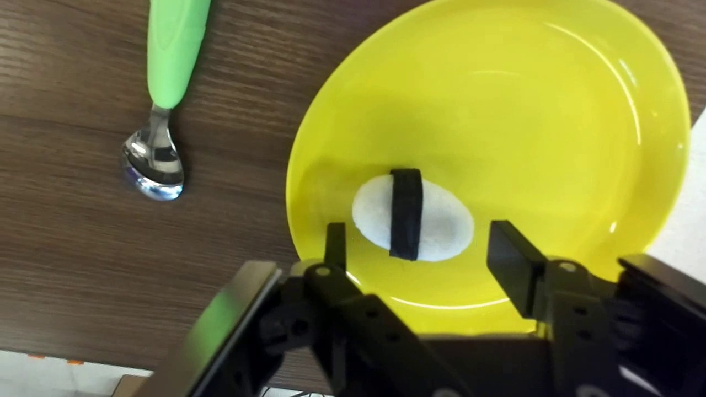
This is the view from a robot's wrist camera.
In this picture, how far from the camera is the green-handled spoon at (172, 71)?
16.3 cm
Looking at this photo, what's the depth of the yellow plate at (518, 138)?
19.5 cm
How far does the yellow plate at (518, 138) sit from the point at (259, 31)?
12.9 cm
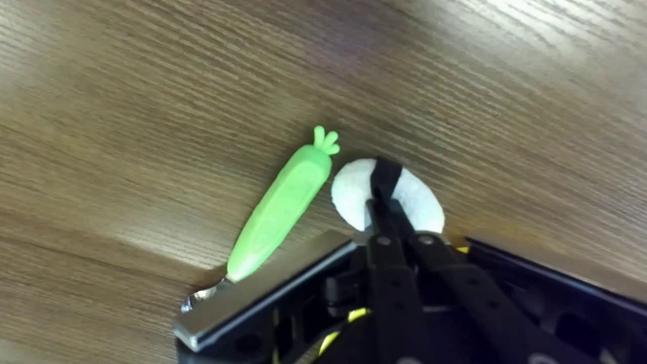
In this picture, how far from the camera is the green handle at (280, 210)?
18.5 cm
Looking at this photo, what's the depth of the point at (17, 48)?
16.9 cm
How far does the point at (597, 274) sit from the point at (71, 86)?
22.0 cm
